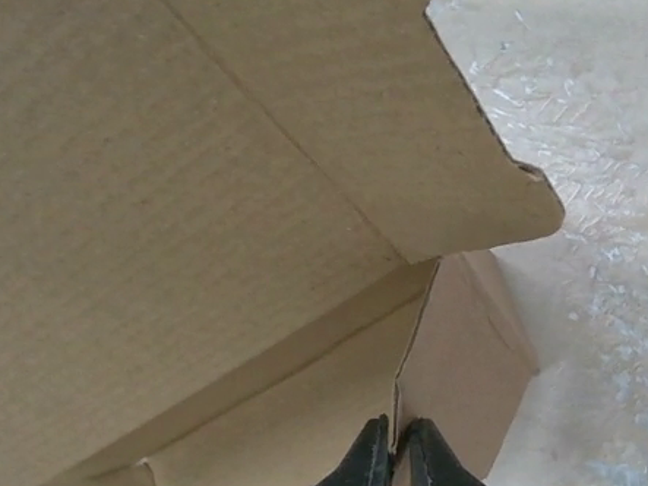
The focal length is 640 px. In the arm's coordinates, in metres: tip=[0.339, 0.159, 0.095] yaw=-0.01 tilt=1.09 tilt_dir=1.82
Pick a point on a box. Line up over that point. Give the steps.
Box: pixel (145, 161)
Spot straight below the gripper: (468, 423)
Offset right in the picture ~ -0.024 m
Offset up in the picture ~ 0.046 m
Picture right, in the arm's axes = (cos(yaw), sin(yaw)) = (cos(-0.01), sin(-0.01)) = (1.000, -0.010)
Picture up, in the arm's axes = (-sin(yaw), cos(yaw)) = (0.010, 1.000)
Move = offset right * picture right + offset up * picture up = -0.024 * (1.000, -0.010) + 0.046 * (0.010, 1.000) = (-0.024, 0.046) m
Target = tip + move = (0.339, 0.159) + (-0.024, 0.046) = (0.315, 0.205) m
Distance to move = sqrt((-0.024)**2 + 0.046**2) = 0.052 m
Lined up before moving (within 0.02 m)? 0.052 >= 0.02, so no
